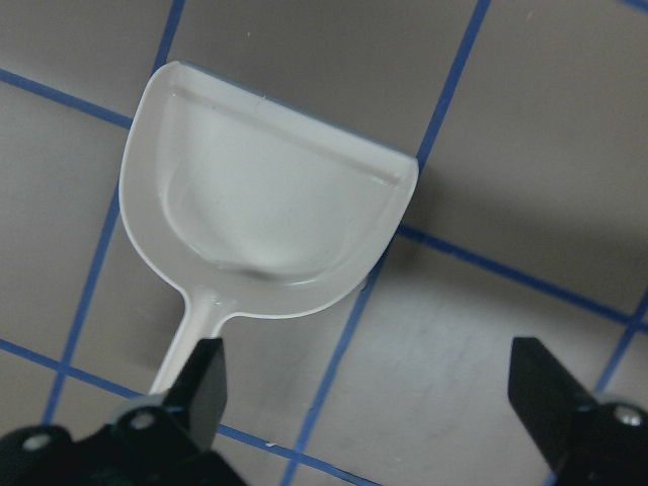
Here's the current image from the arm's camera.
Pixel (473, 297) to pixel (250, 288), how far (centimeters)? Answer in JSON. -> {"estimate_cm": 20}
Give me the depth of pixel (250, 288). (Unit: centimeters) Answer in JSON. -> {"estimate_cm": 42}
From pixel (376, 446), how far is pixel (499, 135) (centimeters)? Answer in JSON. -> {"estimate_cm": 30}
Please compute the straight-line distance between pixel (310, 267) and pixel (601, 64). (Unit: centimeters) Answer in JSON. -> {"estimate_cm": 31}
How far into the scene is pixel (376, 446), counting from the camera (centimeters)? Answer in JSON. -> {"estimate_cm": 43}
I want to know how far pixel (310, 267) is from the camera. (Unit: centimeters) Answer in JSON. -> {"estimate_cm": 42}
